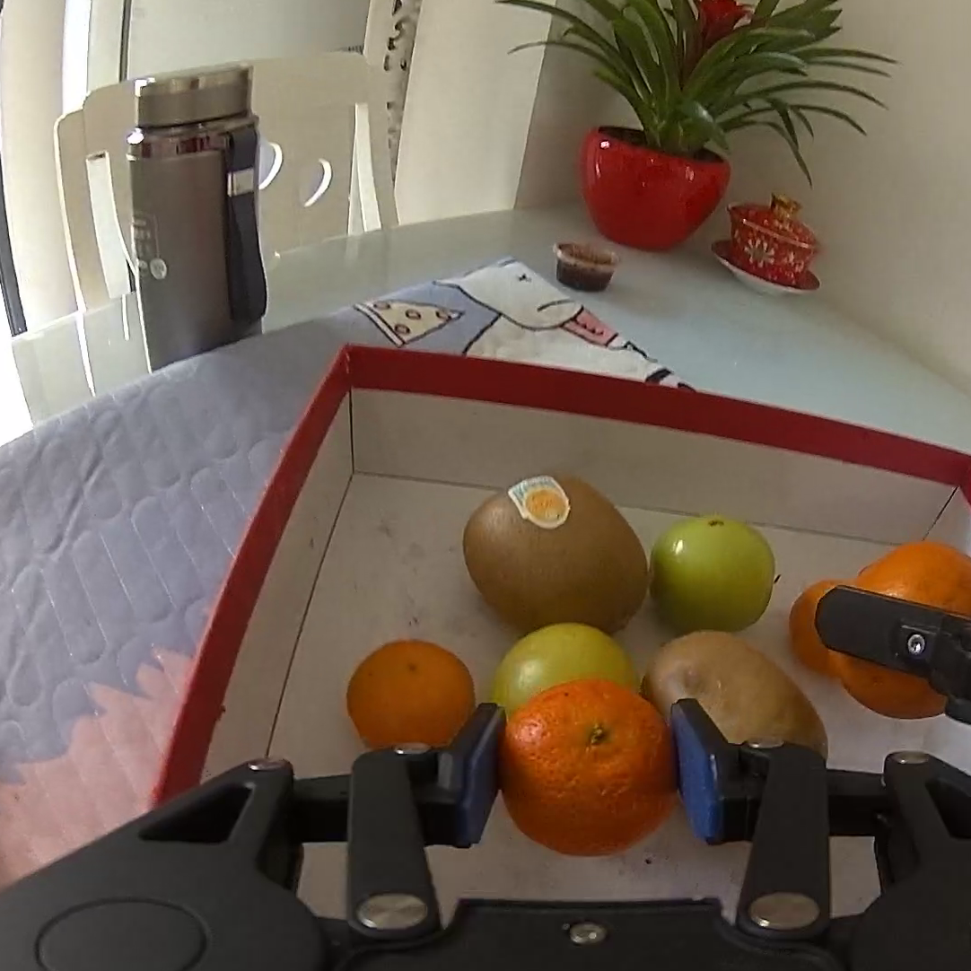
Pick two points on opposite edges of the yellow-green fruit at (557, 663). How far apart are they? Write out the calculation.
Real span ≈ 3.9 cm
Edges: (495, 675), (624, 651)
Apparent span = sqrt((624 - 495)^2 + (675 - 651)^2) = 131 px
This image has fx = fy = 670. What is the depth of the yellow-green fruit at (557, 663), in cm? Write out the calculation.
Distance from the camera = focal length * real span / apparent span = 670 * 3.9 / 131 = 19.9 cm
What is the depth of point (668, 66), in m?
0.487
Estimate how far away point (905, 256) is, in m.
0.579
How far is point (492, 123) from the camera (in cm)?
62.8
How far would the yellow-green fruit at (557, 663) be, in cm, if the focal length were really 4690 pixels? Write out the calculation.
Distance from the camera = focal length * real span / apparent span = 4690 * 3.9 / 131 = 139.6 cm
